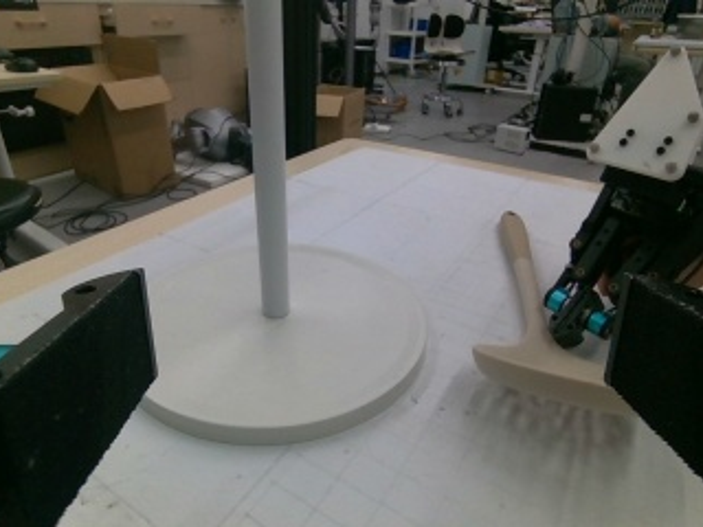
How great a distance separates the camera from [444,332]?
1.114ft

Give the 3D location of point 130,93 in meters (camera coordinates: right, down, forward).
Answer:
(-0.909, -0.700, 1.916)

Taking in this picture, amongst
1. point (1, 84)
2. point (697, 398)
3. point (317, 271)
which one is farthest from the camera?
point (1, 84)

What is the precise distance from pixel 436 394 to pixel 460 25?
424.1cm

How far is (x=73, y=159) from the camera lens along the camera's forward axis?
2.280 meters

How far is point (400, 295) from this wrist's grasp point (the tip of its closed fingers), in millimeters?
249

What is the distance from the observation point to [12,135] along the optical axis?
215.4cm

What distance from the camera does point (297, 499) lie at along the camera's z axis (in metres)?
0.220

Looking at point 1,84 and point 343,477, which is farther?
point 1,84

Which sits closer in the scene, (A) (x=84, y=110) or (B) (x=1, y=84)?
(B) (x=1, y=84)

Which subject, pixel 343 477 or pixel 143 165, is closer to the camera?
pixel 343 477

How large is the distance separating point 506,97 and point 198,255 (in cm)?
448.0

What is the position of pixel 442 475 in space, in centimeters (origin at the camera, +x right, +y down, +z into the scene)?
(4.5, 10.4, 23.6)

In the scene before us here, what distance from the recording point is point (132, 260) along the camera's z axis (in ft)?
1.351

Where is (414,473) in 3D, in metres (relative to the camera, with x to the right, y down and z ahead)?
(0.031, 0.104, 0.237)

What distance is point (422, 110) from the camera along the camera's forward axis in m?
3.843

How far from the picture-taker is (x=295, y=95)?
1393mm

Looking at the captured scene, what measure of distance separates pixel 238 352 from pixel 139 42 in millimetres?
2245

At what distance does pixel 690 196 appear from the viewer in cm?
29.3

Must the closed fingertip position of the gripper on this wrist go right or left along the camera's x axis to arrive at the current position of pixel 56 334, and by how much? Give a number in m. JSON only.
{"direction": "left", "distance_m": 0.045}

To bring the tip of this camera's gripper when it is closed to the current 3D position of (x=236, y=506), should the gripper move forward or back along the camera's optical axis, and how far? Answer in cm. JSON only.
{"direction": "forward", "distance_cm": 10.1}

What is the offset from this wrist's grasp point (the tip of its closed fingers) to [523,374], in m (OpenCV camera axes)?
(0.088, 0.053, 0.148)

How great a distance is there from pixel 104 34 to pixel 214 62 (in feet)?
2.236

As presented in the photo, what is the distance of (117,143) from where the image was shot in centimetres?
199.3

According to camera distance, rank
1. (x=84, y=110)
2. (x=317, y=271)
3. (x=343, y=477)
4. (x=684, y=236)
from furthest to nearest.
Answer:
1. (x=84, y=110)
2. (x=317, y=271)
3. (x=684, y=236)
4. (x=343, y=477)

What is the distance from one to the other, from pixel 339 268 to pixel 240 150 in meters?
2.210

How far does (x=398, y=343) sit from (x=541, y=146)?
3.030 meters
